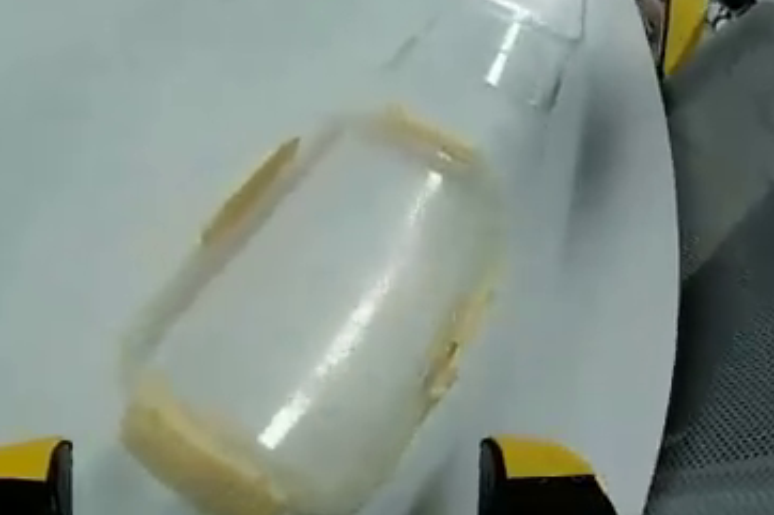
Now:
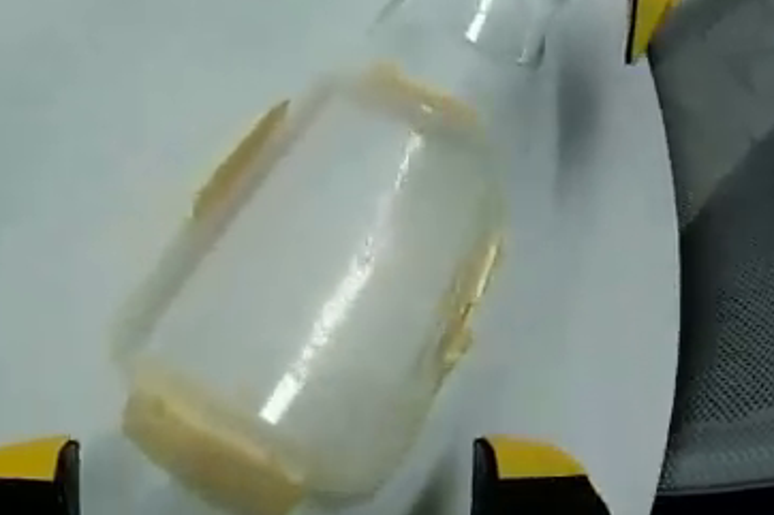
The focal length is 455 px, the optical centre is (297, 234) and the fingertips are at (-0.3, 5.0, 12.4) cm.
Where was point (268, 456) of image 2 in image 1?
[260, 477]
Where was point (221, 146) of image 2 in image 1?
[234, 177]
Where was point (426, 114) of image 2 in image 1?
[436, 154]
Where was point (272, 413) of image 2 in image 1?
[270, 439]
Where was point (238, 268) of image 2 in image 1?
[246, 297]
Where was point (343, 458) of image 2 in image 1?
[324, 483]
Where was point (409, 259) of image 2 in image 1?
[411, 298]
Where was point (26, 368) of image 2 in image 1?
[34, 372]
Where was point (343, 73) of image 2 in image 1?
[354, 114]
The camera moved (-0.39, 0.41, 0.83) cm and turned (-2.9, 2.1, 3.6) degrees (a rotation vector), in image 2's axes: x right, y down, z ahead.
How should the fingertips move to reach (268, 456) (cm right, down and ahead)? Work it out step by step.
In image 1: (260, 477)
Lens distortion: too large to triangulate
Estimated depth ≈ 14.0 cm
Right of the camera ≈ -1.0 cm
Down from the camera ≈ 7.5 cm
Offset = (right, down, depth) - fingertips = (-1.0, 7.5, 14.0) - (-0.3, 5.0, 12.4) = (-0.7, 2.5, 1.6) cm
Between the fingers? no
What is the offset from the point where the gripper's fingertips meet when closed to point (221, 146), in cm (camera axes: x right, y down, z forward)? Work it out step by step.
In image 1: (234, 177)
Lens distortion: too large to triangulate
Estimated depth ≈ 20.8 cm
Right of the camera = (x - centre x) · depth / focal length = (221 - 297) · 20.8 / 455 = -3.5 cm
Down from the camera = (y - centre y) · depth / focal length = (146 - 234) · 20.8 / 455 = -4.0 cm
Offset = (right, down, depth) - fingertips = (-3.5, -4.0, 20.8) - (-0.3, 5.0, 12.4) = (-3.2, -9.0, 8.4) cm
Between the fingers? no
